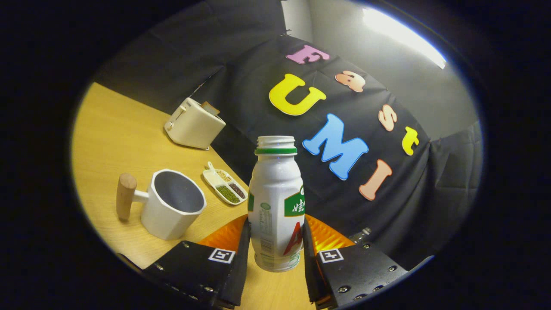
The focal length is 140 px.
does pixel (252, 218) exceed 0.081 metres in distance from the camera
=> Yes
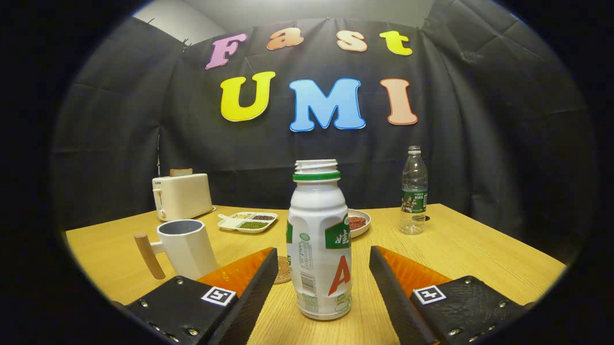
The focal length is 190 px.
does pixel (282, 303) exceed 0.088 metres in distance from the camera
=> Yes
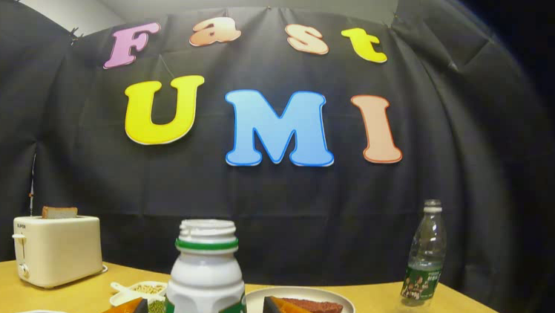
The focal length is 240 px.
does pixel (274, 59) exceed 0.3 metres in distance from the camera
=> Yes
